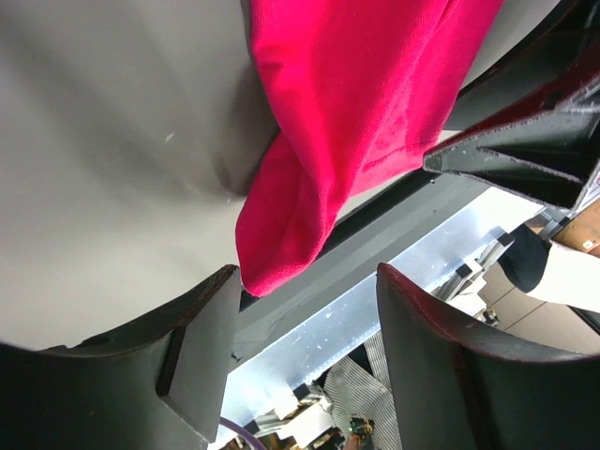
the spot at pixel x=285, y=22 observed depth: 118 millimetres.
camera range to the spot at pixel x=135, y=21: 95 millimetres.
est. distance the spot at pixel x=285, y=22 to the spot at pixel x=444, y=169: 132 millimetres.
